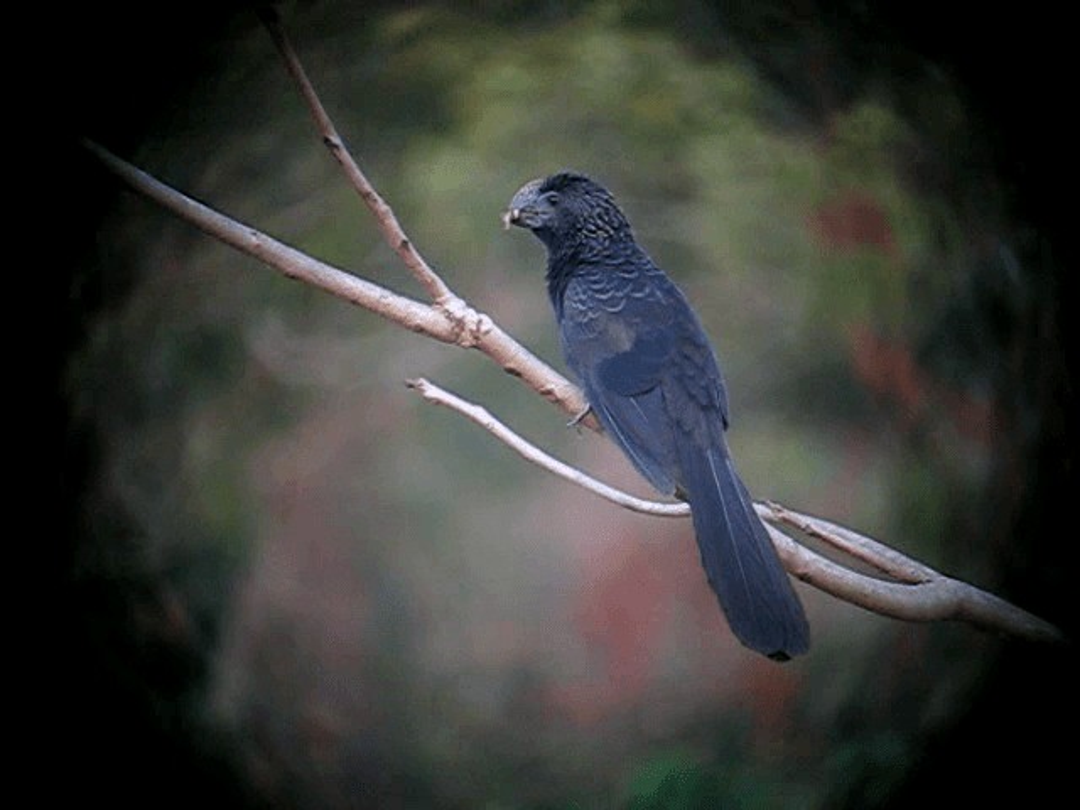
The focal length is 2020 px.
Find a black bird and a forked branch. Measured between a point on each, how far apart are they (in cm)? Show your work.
Black bird: pixel (658, 395), depth: about 119.5 cm
Forked branch: pixel (510, 356), depth: about 112.9 cm
Offset across the image: about 8.9 cm
Depth offset = 119.5 - 112.9 = 6.6 cm
Distance = sqrt(offset across the image^2 + depth offset^2) = sqrt(8.9^2 + 6.6^2) = 11.1 cm
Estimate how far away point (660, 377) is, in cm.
121.0
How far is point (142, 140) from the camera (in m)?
1.16
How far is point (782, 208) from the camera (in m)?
1.49
